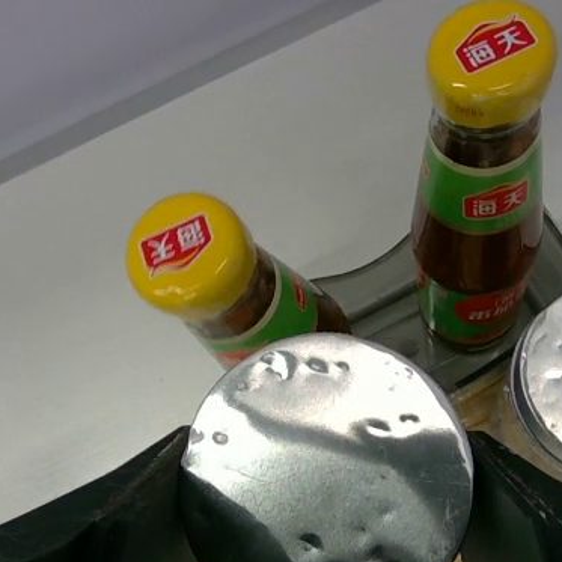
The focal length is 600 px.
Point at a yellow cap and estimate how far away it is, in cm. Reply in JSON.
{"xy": [493, 48], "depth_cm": 14.7}
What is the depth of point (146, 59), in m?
0.414
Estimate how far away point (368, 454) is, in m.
0.113
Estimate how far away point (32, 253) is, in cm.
39.4
